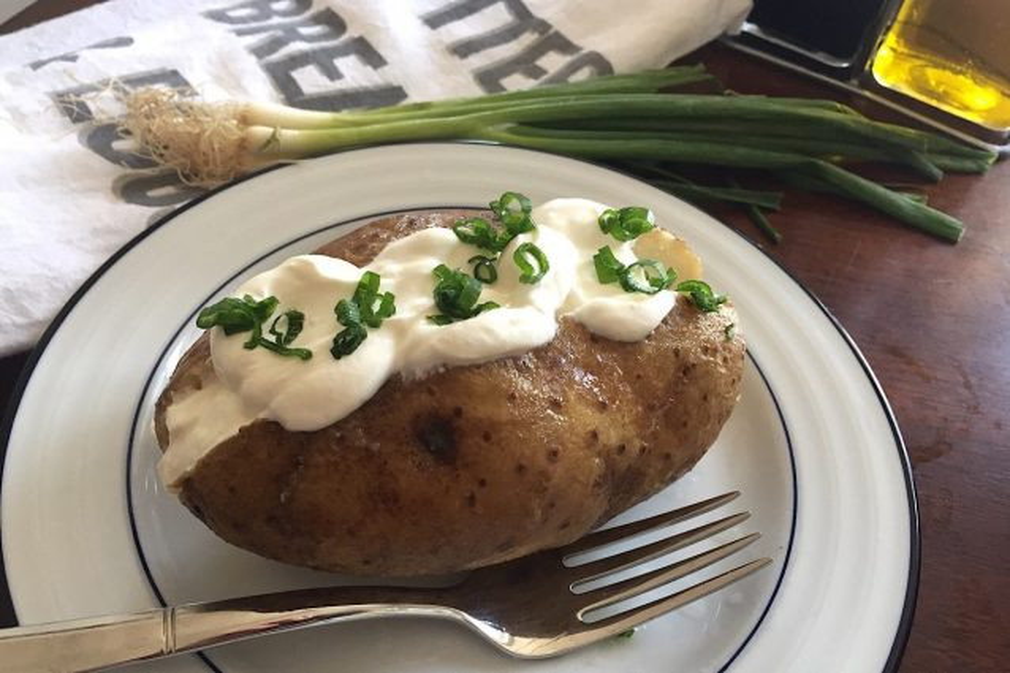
Q: need distance the baked potato at x=469, y=444 to the green onion stalk at x=581, y=130
Reply in plain English.
A: Around 8.3 inches.
Q: need distance the dollop of sour cream at x=401, y=331 to the fork tines at x=654, y=575
Reply in plain English.
A: Around 3.7 inches.
Q: need distance the spot at pixel x=380, y=87 to the spot at pixel x=205, y=43
Reply in plain English.
A: Around 2.8 inches.
Q: need distance the spot at pixel x=774, y=298 to the spot at pixel x=34, y=154
Reply in plain English.
A: Around 10.0 inches.
Q: Which is at a greater distance from the camera, the spot at pixel x=774, y=298 or the baked potato at x=469, y=444? Reply in plain English.
A: That would be the spot at pixel x=774, y=298.
Q: Given 10 inches, is the green onion stalk at x=581, y=130 nearer the camera than that?
A: No
Q: Quick one: depth of the fork tines at x=654, y=575? Reply in plain English.
A: I'd say 14.2 inches.
Q: Checking: how far is the dollop of sour cream at x=401, y=331 from my camera right now? Reply in plain English.
A: I'd estimate 13.3 inches.
